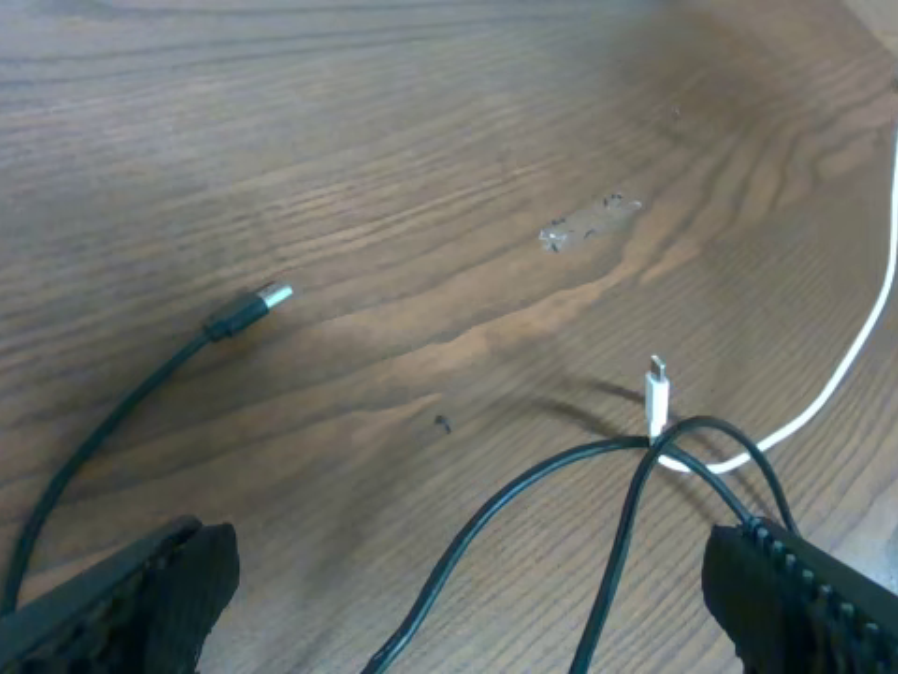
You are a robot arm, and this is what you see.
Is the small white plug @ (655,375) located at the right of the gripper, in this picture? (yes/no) Yes
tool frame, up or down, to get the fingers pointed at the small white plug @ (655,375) Down
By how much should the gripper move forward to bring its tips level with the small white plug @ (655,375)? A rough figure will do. 19 centimeters
